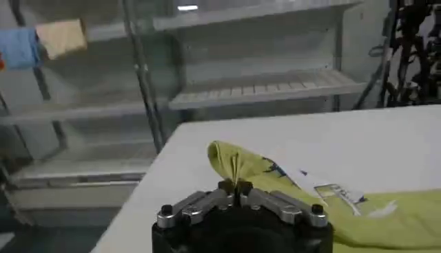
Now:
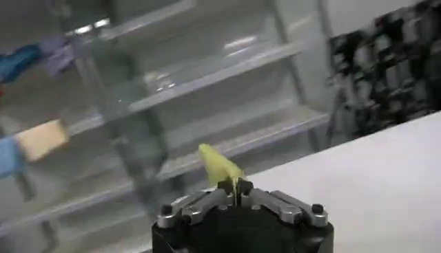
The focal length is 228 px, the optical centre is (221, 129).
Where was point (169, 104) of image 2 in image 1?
[195, 35]
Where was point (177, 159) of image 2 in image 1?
[191, 94]
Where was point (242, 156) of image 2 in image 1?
[258, 109]
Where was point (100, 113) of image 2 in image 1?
[123, 23]
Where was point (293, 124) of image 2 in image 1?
[321, 85]
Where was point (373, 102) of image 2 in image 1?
[416, 84]
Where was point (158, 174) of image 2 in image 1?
[171, 103]
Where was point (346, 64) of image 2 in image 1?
[401, 34]
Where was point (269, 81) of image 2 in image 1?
[308, 35]
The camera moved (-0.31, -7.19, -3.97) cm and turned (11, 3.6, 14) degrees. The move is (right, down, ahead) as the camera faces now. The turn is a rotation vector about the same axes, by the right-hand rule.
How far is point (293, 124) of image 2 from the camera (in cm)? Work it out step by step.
Match in image 1: (321, 85)
Lens distortion: small
Corrected for the turn = (321, 85) rotated by (-11, -3.6, -14) degrees = (294, 109)
Disparity in y = 109 − 124 = -15 px
Pixels from centre = 109 − 129 = -20 px
Depth = (focal length × move down − pixels from centre × move ahead) / disparity = (228 × (-7.19) − (-20) × (-3.97)) / (-15) = (-1639.32 − 79.4) / (-15) = -1718.72 / (-15) = 114.6 cm
